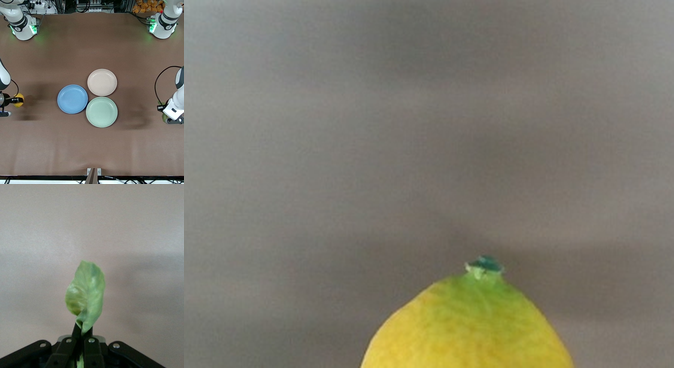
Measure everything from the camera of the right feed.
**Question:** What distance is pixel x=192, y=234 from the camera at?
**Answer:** 10.2 inches.

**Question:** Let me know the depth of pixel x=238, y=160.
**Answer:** 9.4 inches.

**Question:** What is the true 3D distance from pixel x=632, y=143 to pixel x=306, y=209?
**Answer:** 5.1 inches.

